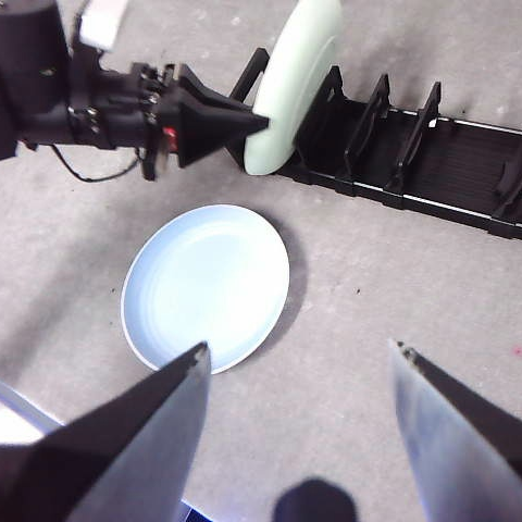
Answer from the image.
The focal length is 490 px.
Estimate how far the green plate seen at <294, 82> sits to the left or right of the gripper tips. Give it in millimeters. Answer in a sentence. Relative to the jaws, the side-to-side position of the green plate seen at <294, 82> is 12 millimeters left.
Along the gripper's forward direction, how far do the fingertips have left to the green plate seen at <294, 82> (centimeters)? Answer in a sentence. For the fingertips to be even with the green plate seen at <294, 82>, the arm must advance 33.0 centimeters.
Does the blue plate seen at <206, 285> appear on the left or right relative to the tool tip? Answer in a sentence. With the gripper as reference, the blue plate seen at <206, 285> sits to the left.
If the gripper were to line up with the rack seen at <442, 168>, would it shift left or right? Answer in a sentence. With the gripper as reference, the rack seen at <442, 168> sits to the right.
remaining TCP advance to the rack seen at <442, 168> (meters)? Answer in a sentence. The axial distance from the jaws to the rack seen at <442, 168> is 0.412 meters.
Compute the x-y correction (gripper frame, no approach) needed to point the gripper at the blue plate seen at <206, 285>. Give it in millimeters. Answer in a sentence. The sideways and vertical offset from the gripper's axis to the blue plate seen at <206, 285> is 117 millimeters left and 158 millimeters down.
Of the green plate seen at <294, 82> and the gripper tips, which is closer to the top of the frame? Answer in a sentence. The green plate seen at <294, 82> is closer to the top edge than the gripper tips.
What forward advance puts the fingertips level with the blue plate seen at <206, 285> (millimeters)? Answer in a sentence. In the gripper's forward direction, the gap from the tips to the blue plate seen at <206, 285> measures 396 millimeters.
